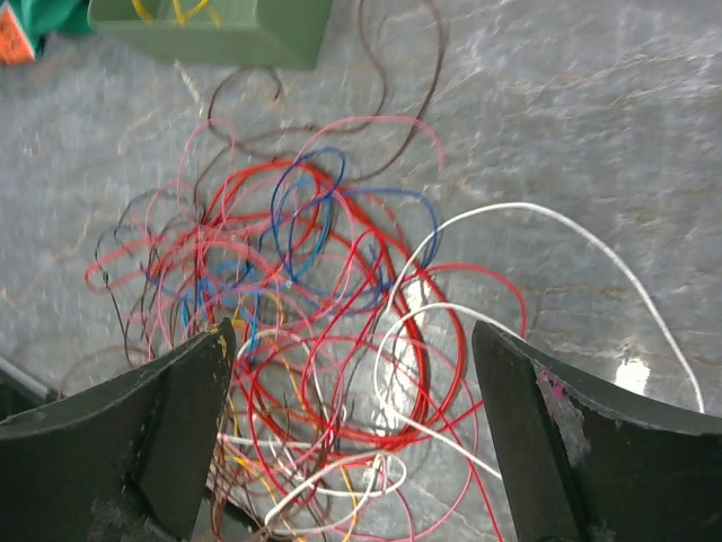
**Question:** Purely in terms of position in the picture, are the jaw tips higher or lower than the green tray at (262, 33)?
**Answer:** lower

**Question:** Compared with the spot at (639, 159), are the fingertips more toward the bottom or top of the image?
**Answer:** bottom

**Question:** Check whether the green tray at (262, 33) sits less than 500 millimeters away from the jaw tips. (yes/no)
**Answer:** yes

